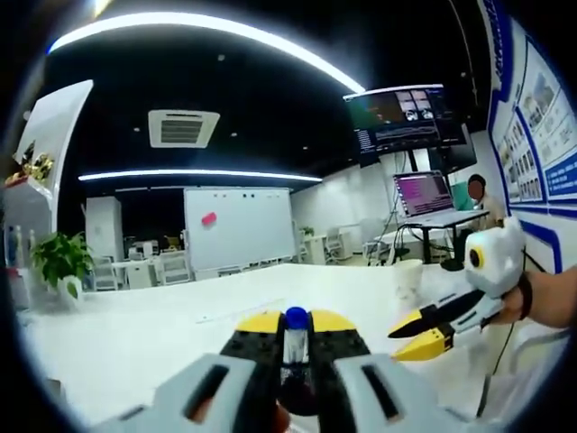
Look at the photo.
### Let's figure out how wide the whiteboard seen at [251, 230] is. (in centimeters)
The whiteboard seen at [251, 230]: about 58.0 centimeters.

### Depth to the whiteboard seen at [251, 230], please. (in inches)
Around 56.4 inches.

